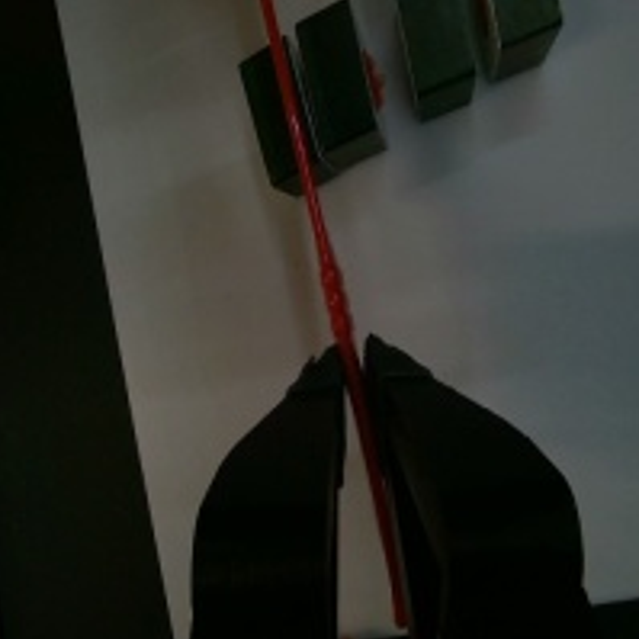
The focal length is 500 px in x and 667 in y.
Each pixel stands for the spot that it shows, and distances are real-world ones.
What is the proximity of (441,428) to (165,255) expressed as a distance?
0.175 m

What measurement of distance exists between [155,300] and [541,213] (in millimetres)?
171

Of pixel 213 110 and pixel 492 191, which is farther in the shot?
pixel 213 110

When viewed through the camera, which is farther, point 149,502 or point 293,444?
point 149,502

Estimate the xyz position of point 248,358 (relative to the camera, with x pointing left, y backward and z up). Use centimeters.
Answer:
(3.1, -22.6, -1.3)

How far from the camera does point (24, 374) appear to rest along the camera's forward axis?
263 millimetres

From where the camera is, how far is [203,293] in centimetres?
23.0

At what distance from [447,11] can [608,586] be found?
17.3 centimetres

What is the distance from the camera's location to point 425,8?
0.530 feet

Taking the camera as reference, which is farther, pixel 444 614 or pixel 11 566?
pixel 11 566

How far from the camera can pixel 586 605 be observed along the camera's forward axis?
2.75 inches

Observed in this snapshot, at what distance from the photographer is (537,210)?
191 millimetres

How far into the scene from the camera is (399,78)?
0.658ft

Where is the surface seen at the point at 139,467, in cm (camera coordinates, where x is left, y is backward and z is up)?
(8.7, -24.7, -5.3)

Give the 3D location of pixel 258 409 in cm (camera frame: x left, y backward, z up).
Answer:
(2.7, -22.6, -3.0)

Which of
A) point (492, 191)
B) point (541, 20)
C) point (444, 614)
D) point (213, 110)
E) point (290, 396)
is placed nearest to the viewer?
point (444, 614)

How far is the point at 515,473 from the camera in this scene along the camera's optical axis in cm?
7.7

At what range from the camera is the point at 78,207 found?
0.812 feet

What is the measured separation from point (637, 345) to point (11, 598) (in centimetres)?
31.7

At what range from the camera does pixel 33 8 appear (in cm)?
24.9

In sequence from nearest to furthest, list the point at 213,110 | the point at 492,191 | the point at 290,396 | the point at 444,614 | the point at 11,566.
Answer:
the point at 444,614 < the point at 290,396 < the point at 492,191 < the point at 213,110 < the point at 11,566

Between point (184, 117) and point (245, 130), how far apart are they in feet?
0.100

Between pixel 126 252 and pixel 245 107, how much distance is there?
77 millimetres
